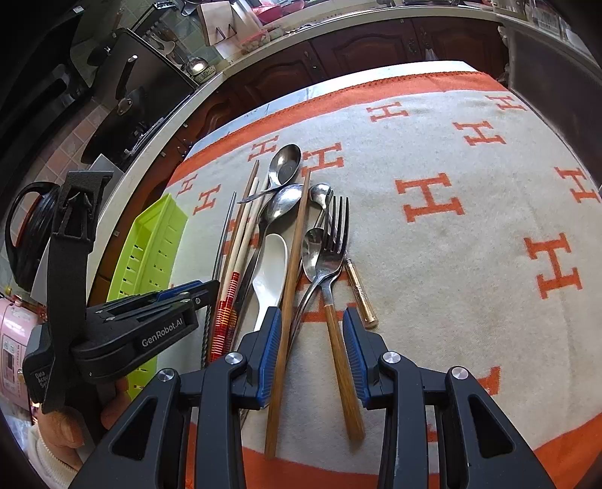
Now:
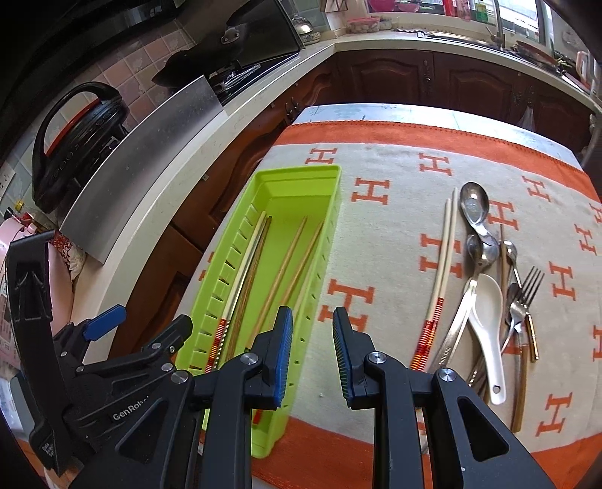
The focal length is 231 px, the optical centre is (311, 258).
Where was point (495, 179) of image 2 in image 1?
[325, 128]
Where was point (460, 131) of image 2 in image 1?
[303, 102]
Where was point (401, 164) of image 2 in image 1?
[234, 164]
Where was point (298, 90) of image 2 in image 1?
[190, 130]
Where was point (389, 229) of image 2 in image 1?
[209, 227]
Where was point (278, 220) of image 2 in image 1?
hidden
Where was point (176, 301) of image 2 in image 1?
hidden
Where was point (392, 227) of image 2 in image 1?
[212, 224]
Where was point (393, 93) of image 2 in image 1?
hidden
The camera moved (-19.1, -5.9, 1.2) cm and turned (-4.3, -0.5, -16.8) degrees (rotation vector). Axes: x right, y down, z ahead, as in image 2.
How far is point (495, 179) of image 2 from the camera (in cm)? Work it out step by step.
Same point in image 1: (325, 128)
Lens distortion: too large to triangulate
Depth ~ 23.6 cm
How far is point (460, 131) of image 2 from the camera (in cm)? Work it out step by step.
Same point in image 1: (303, 102)
Lens distortion: too large to triangulate
Depth ~ 29.6 cm
